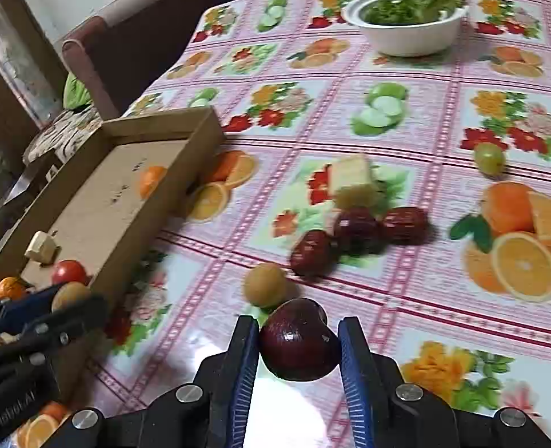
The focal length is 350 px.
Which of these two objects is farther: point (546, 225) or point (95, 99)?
point (95, 99)

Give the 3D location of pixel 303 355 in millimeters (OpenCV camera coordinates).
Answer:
(9, 43, 110)

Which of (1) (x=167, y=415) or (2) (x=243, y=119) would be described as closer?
(1) (x=167, y=415)

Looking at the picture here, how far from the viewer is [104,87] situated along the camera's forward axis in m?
1.260

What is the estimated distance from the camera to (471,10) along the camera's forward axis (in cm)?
36.2

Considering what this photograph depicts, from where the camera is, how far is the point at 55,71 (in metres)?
2.684

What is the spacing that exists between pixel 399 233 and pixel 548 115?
19.1 centimetres

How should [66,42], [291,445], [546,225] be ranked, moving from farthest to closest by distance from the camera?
[66,42], [546,225], [291,445]

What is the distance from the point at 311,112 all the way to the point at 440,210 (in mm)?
175

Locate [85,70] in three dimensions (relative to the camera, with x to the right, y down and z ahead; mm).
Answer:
(-795, -640, 1209)

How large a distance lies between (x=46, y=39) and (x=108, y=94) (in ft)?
7.428

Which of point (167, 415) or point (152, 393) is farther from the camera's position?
point (152, 393)

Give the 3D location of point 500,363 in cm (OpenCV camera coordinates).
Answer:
(11.0, 6.8, 13.8)

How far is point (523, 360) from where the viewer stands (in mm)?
133

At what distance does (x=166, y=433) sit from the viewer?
60 mm

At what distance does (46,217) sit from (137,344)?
0.252 metres

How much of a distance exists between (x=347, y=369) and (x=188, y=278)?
0.175m

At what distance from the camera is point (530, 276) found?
0.520 ft

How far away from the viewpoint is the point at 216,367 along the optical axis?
88mm

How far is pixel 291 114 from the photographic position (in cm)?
34.4

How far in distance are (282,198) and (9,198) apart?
1.922 metres

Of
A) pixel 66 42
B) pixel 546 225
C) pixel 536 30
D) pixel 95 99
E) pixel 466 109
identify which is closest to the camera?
pixel 546 225

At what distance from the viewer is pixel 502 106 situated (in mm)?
251
